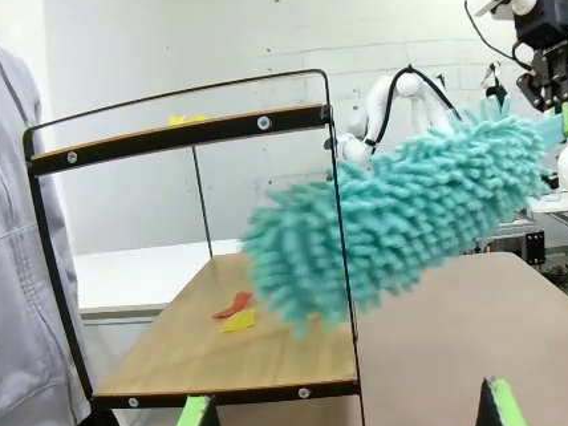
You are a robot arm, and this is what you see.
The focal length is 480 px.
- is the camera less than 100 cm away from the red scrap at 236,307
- yes
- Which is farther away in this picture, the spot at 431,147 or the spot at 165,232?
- the spot at 165,232
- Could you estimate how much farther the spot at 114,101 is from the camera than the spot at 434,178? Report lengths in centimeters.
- 214.8 cm
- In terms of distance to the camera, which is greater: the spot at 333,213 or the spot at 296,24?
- the spot at 296,24
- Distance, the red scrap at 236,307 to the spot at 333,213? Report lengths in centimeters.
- 20.2 cm
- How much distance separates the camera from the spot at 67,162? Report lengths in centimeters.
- 29.3 cm
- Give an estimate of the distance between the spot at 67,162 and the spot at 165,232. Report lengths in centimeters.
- 276.7 cm
